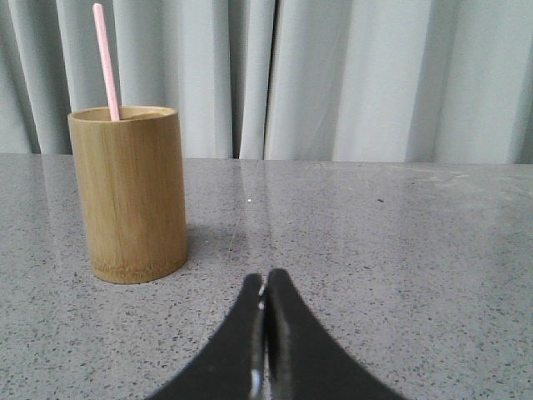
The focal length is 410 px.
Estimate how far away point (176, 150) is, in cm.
32.3
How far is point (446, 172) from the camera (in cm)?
62.8
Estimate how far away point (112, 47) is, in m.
0.691
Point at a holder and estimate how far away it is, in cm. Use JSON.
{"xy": [128, 192], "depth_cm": 29.8}
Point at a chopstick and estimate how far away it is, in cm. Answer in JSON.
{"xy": [106, 59], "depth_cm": 34.2}
